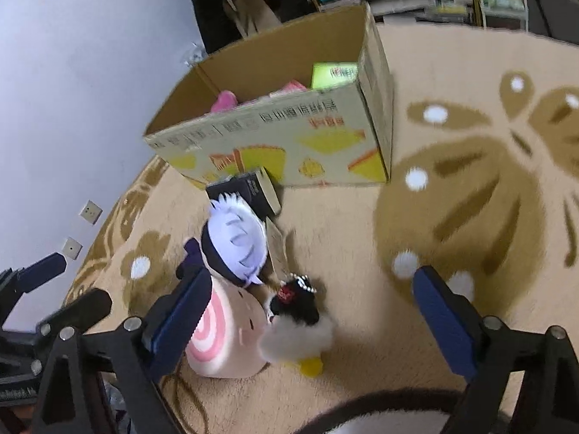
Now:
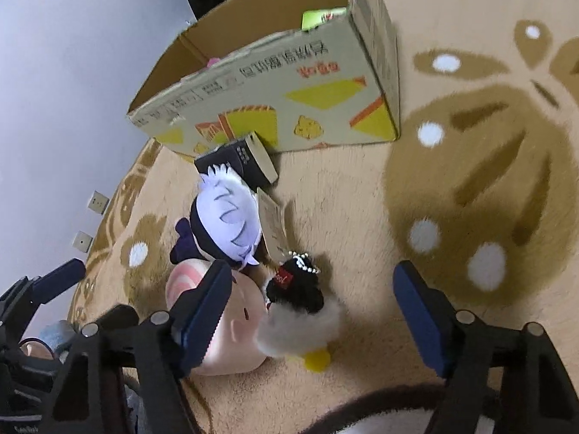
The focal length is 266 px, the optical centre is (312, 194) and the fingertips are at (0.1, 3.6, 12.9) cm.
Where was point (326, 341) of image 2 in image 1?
[320, 351]
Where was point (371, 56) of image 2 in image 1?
[371, 114]
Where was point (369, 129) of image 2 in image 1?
[364, 173]
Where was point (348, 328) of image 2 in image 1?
[339, 341]
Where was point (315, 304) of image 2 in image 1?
[312, 319]
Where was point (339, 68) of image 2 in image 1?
[344, 122]
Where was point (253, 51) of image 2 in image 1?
[275, 103]
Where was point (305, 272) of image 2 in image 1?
[305, 290]
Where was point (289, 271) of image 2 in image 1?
[291, 289]
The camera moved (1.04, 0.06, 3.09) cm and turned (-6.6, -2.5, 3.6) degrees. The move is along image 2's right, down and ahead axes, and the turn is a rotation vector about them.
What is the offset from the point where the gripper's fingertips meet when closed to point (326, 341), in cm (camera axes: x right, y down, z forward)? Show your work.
In image 1: (320, 351)
Lens distortion: too large to triangulate
Depth by eye ≈ 13.9 cm
Right of the camera ≈ 0.9 cm
Down from the camera ≈ 8.6 cm
Offset = (right, down, depth) - fingertips = (0.9, 8.6, 13.9) - (0.1, 3.6, 12.9) = (0.8, 5.0, 1.0) cm
Would closing now pinch that exact spot? no
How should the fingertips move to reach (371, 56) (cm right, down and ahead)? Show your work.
In image 1: (371, 114)
Lens distortion: too large to triangulate
Depth by eye ≈ 12.6 cm
Right of the camera ≈ 3.1 cm
Down from the camera ≈ -7.3 cm
Offset = (right, down, depth) - fingertips = (3.1, -7.3, 12.6) - (0.1, 3.6, 12.9) = (3.0, -10.9, -0.3) cm
Would closing now pinch that exact spot? no
